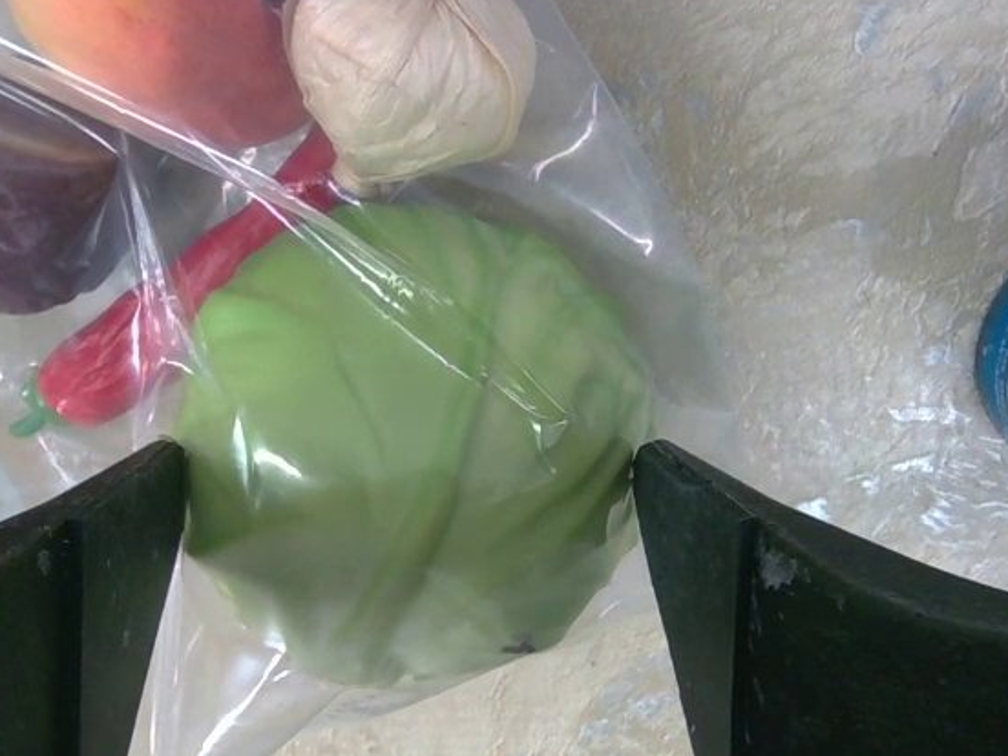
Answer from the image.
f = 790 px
<question>Suppose the image were accidentally flipped horizontally. Would the red chili seen at [99, 371] then show up to the right or left of the round green cabbage?</question>
<answer>right</answer>
<question>After img = np.flipud(img), which side of the red chili seen at [99, 371] is the round green cabbage on, right or left?</question>
<answer>right</answer>
<question>Would `dist(the red chili seen at [99, 371]) > dist(the round green cabbage)` evaluate to true, with dist measured from the camera?</question>
<answer>yes</answer>
<question>Moving straight from the camera at a steady speed, which of the round green cabbage or the red chili seen at [99, 371] would be reached sooner?</question>
<answer>the round green cabbage</answer>
